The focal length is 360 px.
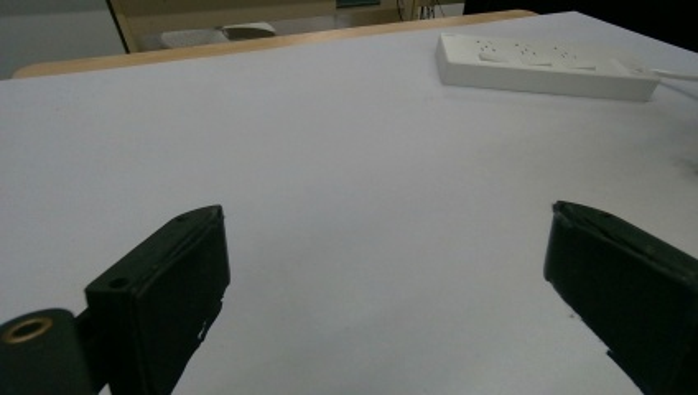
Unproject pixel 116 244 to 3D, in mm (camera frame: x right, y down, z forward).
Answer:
(-133, 27, 203)

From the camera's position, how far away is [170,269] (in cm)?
6.7

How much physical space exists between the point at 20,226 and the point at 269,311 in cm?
16.3

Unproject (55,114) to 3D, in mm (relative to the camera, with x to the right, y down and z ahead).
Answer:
(-249, -71, 300)

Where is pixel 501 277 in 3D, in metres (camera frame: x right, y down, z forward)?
(0.084, 0.044, 0.198)

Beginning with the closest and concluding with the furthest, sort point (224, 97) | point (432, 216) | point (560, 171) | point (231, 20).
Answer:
point (432, 216)
point (560, 171)
point (224, 97)
point (231, 20)

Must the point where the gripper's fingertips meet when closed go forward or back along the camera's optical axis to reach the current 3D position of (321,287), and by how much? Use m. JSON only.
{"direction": "forward", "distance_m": 0.075}

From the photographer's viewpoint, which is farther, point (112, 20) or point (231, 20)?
point (231, 20)

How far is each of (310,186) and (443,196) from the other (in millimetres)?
92

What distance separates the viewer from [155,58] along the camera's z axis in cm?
43.6

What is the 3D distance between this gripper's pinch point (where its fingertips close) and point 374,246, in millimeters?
99

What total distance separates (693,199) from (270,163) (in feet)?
1.000

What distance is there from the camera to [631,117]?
33.9cm

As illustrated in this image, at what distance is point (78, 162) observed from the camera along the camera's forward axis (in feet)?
0.837

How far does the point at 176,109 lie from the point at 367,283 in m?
0.238

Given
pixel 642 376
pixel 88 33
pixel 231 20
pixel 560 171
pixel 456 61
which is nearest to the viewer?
pixel 642 376

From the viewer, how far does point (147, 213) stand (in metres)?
0.222

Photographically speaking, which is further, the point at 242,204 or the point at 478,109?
the point at 478,109

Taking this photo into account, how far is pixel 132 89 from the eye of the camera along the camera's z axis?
33.7 centimetres

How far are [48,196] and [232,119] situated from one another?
0.456 ft

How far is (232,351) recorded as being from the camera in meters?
0.162

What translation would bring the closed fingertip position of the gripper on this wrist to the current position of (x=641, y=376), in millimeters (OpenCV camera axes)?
(48, 28, -44)

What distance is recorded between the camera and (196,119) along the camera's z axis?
303 mm

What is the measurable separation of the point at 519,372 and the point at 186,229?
15.6 centimetres

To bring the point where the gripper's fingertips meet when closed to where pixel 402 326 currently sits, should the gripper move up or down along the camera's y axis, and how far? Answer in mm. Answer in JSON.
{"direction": "down", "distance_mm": 55}

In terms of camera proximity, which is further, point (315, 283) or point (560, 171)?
point (560, 171)

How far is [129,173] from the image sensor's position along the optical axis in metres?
0.249
